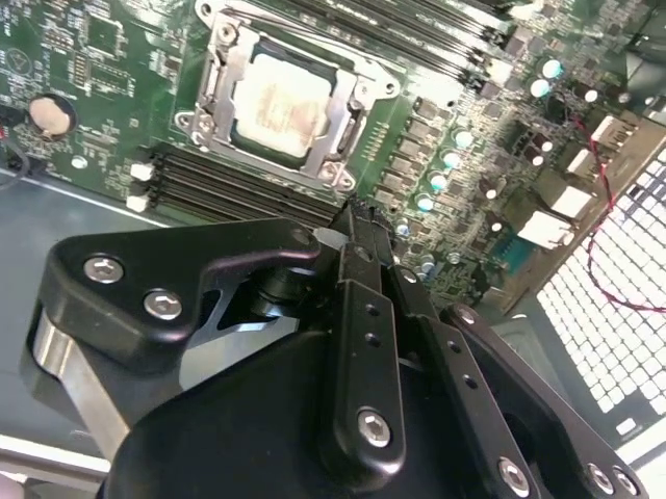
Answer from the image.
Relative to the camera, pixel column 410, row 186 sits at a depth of 23.4 cm.
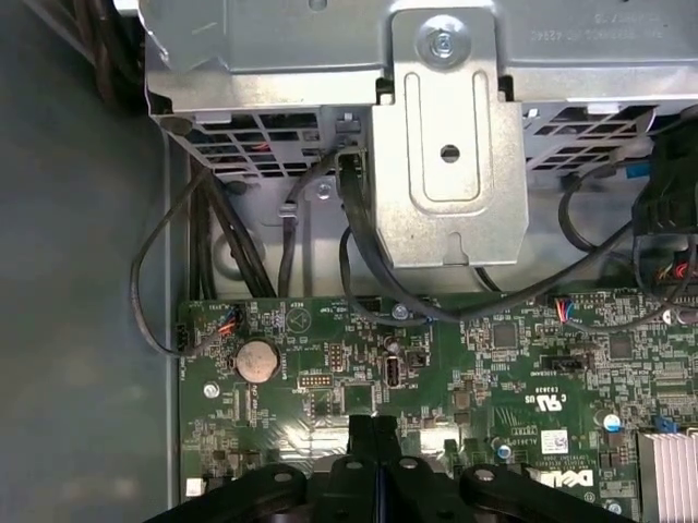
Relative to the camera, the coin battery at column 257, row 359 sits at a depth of 20.8 cm.
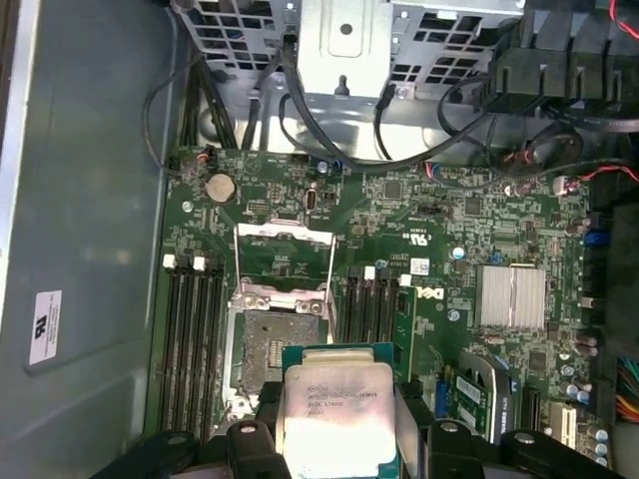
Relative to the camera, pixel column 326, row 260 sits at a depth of 28.2 cm.
